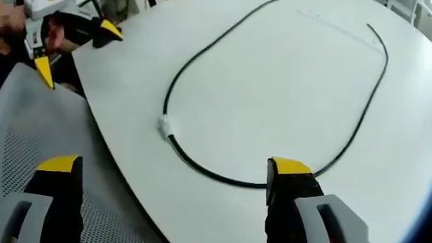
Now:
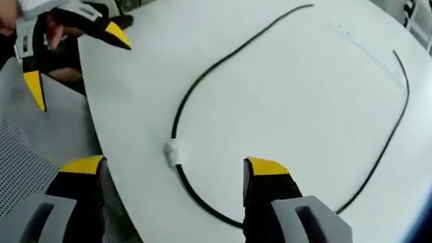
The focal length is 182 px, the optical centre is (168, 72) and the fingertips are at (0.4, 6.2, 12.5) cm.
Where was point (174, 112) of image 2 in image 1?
[164, 94]
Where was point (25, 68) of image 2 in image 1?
[35, 56]
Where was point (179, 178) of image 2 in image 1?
[172, 146]
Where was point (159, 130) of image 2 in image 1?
[152, 110]
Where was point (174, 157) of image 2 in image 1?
[166, 129]
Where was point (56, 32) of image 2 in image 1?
[57, 34]
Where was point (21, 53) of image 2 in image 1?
[32, 45]
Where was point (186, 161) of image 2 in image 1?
[178, 132]
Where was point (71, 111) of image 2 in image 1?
[74, 112]
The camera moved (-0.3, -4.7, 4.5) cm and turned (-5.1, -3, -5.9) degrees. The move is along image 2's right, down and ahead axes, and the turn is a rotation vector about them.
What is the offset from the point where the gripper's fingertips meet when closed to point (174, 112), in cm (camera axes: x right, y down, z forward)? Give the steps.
Match in image 1: (164, 94)
Lens distortion: small
With the camera's turn undone = (164, 94) rotated by (5.1, 3, 5.9) degrees = (172, 78)
Disparity in y = 78 - 112 = -34 px
Pixels from centre = 78 - 72 = 6 px
Depth = (focal length · move down - pixels from centre · move ahead) / disparity = (182 · (-4.7) - 6 · 4.5) / (-34) = (-855.4 - 27) / (-34) = -882.4 / (-34) = 26.0 cm
Right of the camera ≈ 1.0 cm
Down from the camera ≈ 5.9 cm
Offset = (right, down, depth) - fingertips = (1.0, 5.9, 26.0) - (0.4, 6.2, 12.5) = (0.6, -0.3, 13.5) cm
Between the fingers? no
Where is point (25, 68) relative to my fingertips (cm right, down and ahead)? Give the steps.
Match in image 1: (35, 56)
Lens distortion: too large to triangulate
Depth by eye ≈ 16.4 cm
Right of the camera ≈ -16.8 cm
Down from the camera ≈ -0.5 cm
Offset = (right, down, depth) - fingertips = (-16.8, -0.5, 16.4) - (0.4, 6.2, 12.5) = (-17.2, -6.7, 3.9) cm
Between the fingers? no
